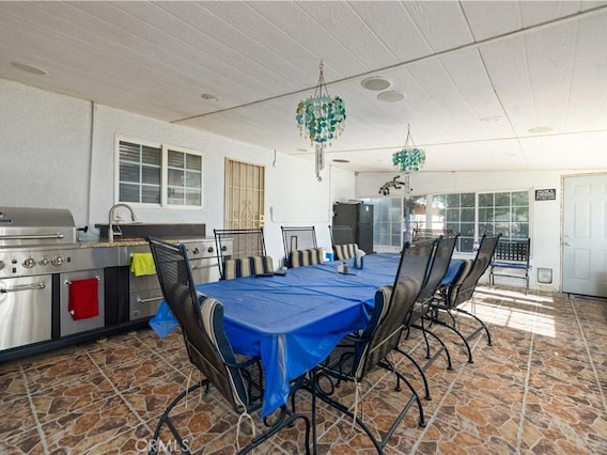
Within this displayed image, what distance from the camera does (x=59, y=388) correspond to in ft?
7.19

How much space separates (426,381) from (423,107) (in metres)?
2.62

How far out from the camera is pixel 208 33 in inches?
80.6

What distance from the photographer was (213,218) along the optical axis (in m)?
4.69

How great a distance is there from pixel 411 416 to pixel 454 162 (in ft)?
16.6

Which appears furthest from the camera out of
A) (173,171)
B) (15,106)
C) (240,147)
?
(240,147)

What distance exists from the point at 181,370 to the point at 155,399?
16.6 inches

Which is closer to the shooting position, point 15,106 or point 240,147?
point 15,106

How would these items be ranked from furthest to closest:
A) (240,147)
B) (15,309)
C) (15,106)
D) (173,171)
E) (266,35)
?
(240,147)
(173,171)
(15,106)
(15,309)
(266,35)

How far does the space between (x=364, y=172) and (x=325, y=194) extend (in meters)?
1.56

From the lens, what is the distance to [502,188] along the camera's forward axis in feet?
20.7

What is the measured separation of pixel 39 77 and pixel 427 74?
11.6 ft

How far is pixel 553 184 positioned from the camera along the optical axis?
5839 mm

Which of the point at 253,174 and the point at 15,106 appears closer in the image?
the point at 15,106

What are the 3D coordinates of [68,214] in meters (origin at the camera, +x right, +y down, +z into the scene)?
(-2.32, -0.13, 2.91)

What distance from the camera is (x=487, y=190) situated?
6442 millimetres

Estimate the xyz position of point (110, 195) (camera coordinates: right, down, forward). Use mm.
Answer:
(-2336, -381, 3570)

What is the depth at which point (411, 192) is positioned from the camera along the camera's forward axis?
7.27 metres

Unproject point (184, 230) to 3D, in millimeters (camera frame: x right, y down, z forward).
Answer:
(-1700, 38, 4239)

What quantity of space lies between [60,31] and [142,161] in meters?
1.98

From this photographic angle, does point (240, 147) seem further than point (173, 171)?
Yes

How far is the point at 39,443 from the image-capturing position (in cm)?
165

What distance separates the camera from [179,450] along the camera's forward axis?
1.64m
